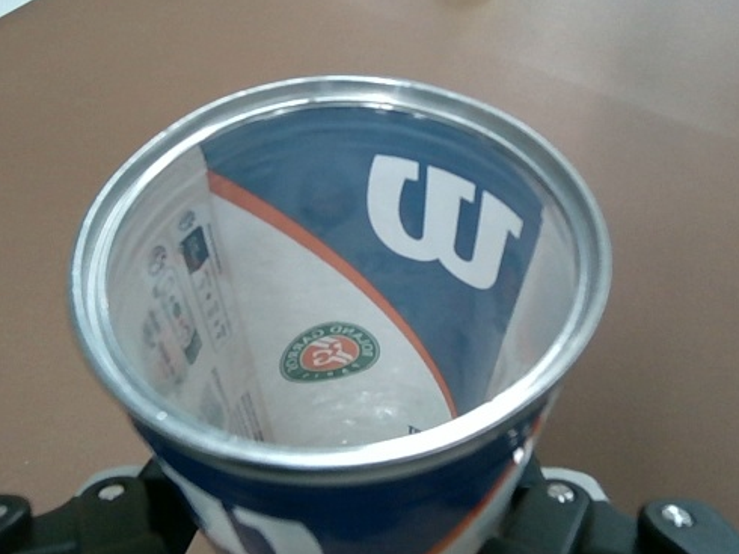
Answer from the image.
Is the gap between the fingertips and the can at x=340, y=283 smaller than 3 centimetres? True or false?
false
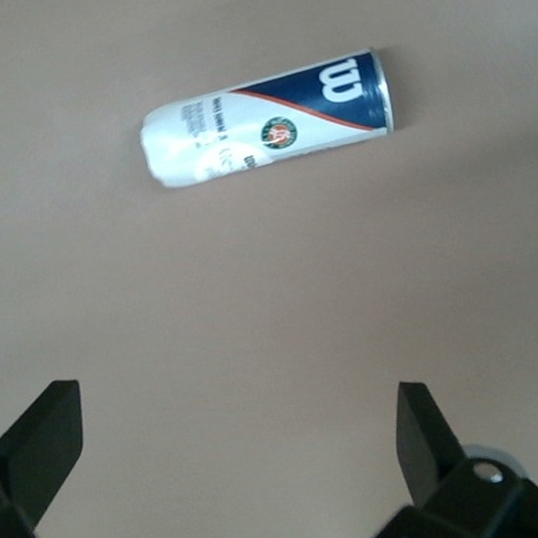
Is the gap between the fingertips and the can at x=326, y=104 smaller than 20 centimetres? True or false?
false
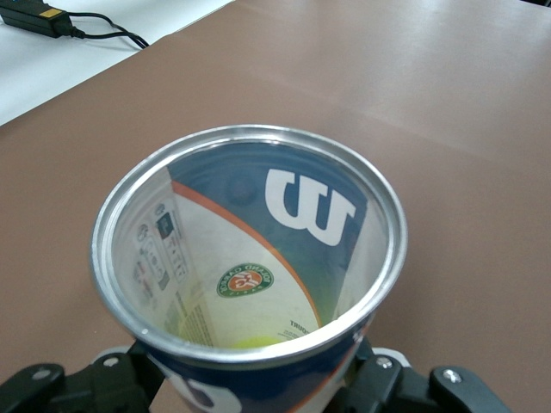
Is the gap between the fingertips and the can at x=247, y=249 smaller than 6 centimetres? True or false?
true
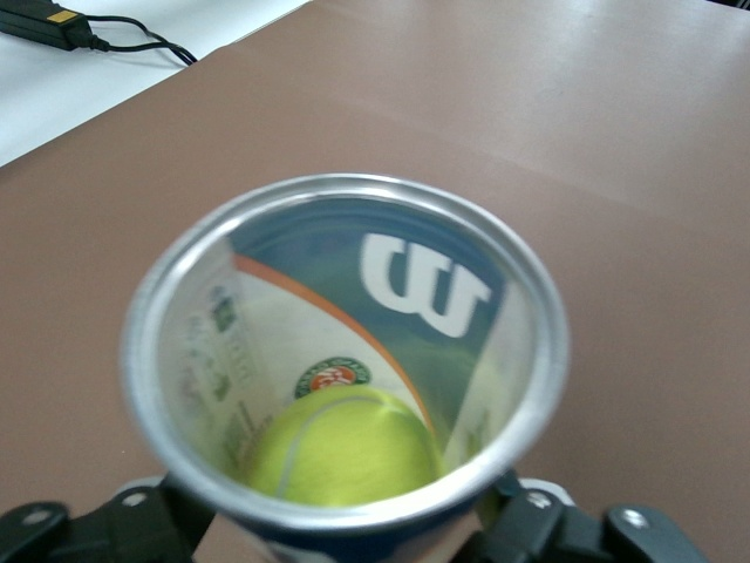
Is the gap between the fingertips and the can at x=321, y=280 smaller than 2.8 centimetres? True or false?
false
